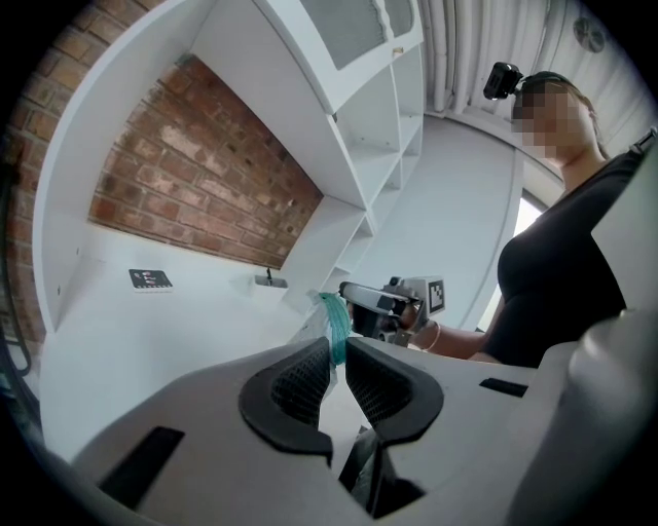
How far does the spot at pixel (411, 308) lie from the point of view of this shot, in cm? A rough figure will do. 23 centimeters
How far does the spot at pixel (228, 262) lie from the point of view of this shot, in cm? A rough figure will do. 48 centimeters
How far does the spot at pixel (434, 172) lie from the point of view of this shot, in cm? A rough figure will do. 92 centimeters
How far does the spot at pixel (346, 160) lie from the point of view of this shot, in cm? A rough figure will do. 36 centimeters
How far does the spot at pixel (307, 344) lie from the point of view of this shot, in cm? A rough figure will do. 10 centimeters
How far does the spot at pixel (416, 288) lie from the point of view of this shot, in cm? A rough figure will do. 24 centimeters
